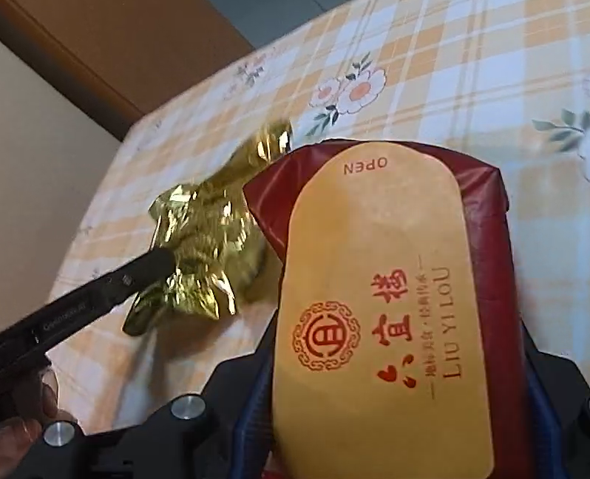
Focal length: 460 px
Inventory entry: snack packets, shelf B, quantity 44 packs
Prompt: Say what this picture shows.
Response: The picture shows a red package with a tan label held near a black gripper, beside a shiny gold wrapper on a floral checked cloth.

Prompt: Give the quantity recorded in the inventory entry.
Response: The recorded quantity is 44 packs.

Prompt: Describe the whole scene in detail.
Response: A dark red package with a tan label bearing red Chinese characters and the words "LIU YI LOU" is in the foreground, between black gripper parts. A crumpled, shiny gold wrapper lies to its left on a yellow-and-white checked cloth printed with pink flowers. A black tool-like object extends in from the left, and part of a brown surface shows in the upper left.

Prompt: Say the depth of the red packet at (387, 363). (in millimeters)
Response: 88 millimetres

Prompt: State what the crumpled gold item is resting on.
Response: The crumpled gold item is resting on a checked cloth with a floral print.

Prompt: If you measured straight from the red packet at (387, 363) to the spot at (302, 281) with a ruler, what would you get in millimeters?
Response: 27 millimetres

